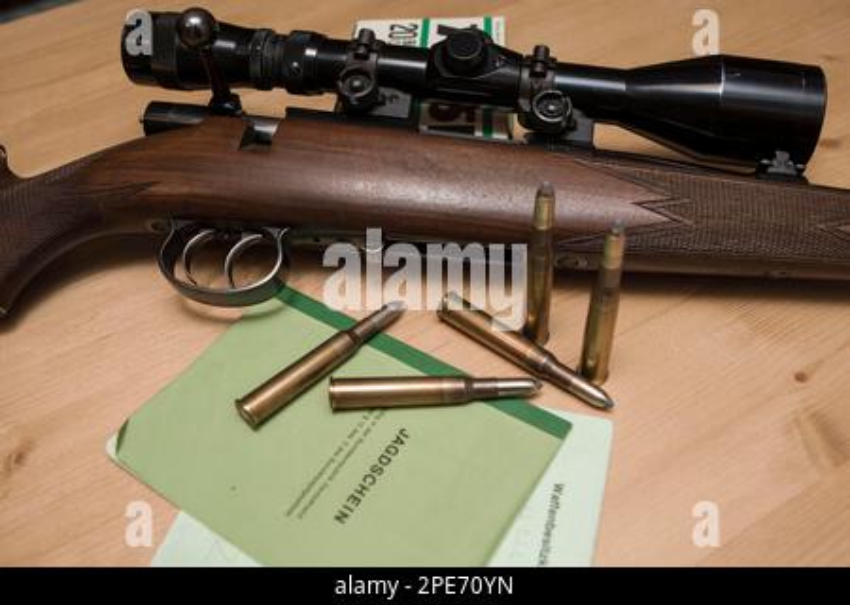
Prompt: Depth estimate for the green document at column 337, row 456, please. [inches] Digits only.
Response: 19.8

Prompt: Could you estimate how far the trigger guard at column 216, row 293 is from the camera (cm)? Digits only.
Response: 53.2

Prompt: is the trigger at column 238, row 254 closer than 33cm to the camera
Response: no

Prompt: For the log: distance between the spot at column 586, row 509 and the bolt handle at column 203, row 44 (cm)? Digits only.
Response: 25.4

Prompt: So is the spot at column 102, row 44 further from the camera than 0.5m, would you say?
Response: yes

